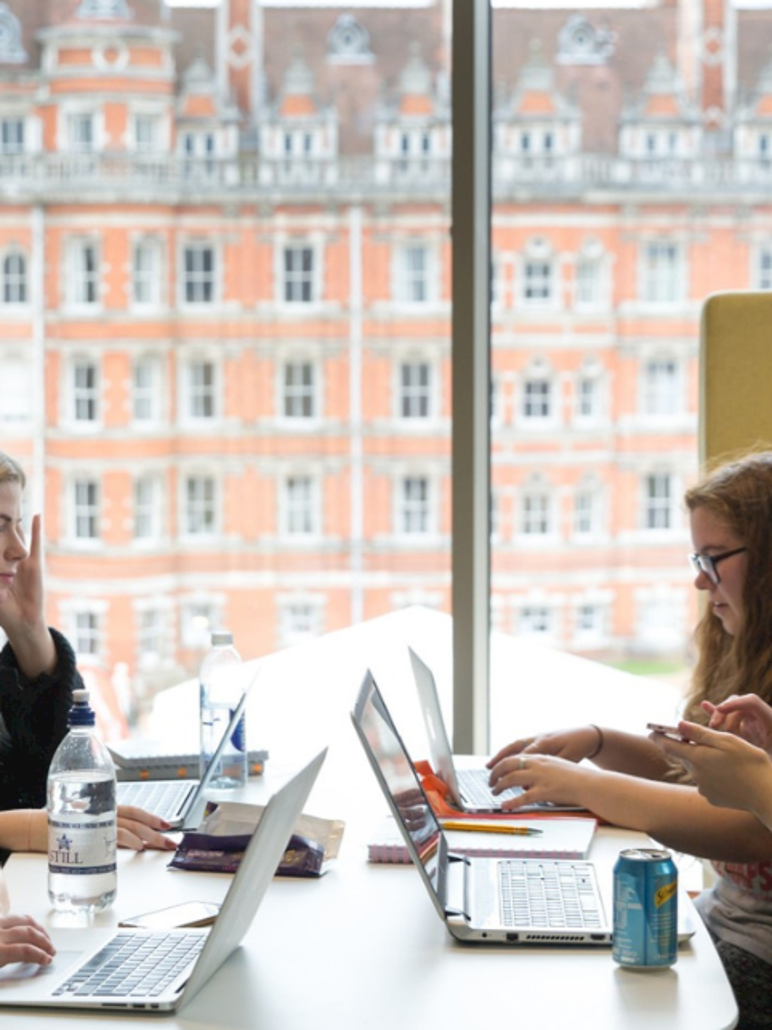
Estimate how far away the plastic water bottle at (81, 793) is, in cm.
173.3
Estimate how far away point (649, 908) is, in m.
1.497
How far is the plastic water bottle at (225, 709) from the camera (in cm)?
263.3
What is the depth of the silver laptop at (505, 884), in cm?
168.8
